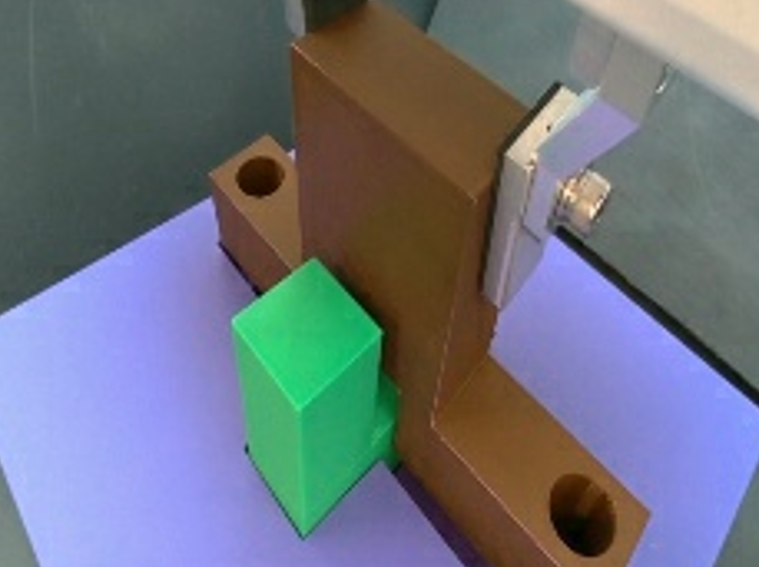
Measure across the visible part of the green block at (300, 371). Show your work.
Real span ≈ 6.3 cm
Endpoints: (253, 301), (367, 472)
Span in the image = √((367 - 253)² + (472 - 301)²) = 206 px
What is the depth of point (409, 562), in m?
0.166
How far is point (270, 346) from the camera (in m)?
0.140
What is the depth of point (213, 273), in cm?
22.3
